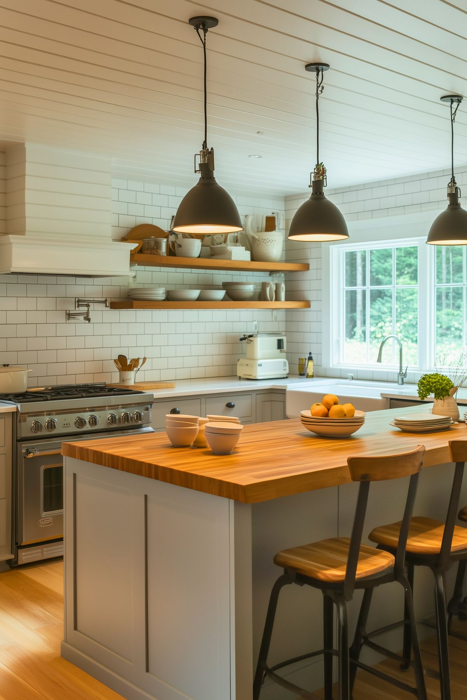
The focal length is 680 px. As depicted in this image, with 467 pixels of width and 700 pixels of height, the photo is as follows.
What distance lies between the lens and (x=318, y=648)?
2.73m

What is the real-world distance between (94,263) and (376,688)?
3.22m

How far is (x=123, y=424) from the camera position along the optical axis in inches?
184

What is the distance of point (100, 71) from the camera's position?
3.21m

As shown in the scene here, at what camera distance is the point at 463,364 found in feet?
17.4

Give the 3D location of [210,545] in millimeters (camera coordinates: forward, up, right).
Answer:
(2246, -647, -77)

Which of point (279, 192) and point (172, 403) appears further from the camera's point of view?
point (279, 192)

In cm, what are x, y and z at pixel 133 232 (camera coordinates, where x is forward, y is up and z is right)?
(551, 95, -81)

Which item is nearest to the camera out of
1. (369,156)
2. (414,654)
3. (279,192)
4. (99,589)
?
(414,654)

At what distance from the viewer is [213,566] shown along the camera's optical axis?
223 centimetres

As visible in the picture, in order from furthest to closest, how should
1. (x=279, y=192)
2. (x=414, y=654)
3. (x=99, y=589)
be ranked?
(x=279, y=192) > (x=99, y=589) > (x=414, y=654)

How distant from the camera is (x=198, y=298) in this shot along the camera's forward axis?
230 inches

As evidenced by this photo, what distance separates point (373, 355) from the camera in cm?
607

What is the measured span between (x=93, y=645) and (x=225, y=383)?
305 cm

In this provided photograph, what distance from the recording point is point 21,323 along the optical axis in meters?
4.92

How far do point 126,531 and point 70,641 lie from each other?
0.71 m

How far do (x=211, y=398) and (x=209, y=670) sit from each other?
3.05 m

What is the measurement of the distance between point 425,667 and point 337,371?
359cm

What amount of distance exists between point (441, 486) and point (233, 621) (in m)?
1.54

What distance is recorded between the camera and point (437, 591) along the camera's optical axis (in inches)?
98.6

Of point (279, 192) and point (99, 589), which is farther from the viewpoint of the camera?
point (279, 192)

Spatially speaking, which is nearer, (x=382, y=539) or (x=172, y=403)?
(x=382, y=539)

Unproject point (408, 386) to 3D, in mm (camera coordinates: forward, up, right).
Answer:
(5465, -290, 1402)
